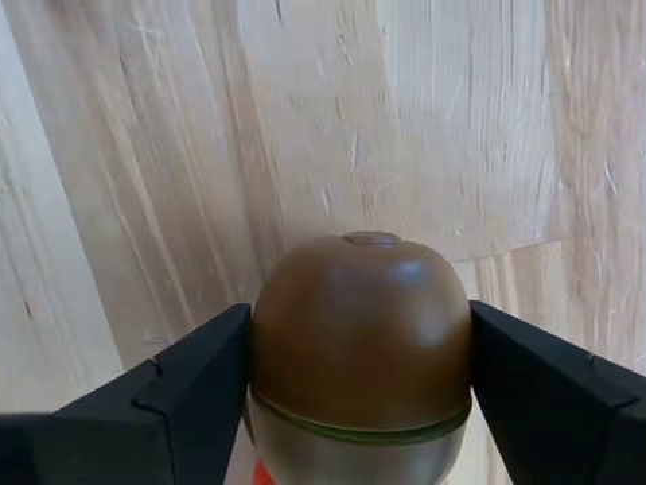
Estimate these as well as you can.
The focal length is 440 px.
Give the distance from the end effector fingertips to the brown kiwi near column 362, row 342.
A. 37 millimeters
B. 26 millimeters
B
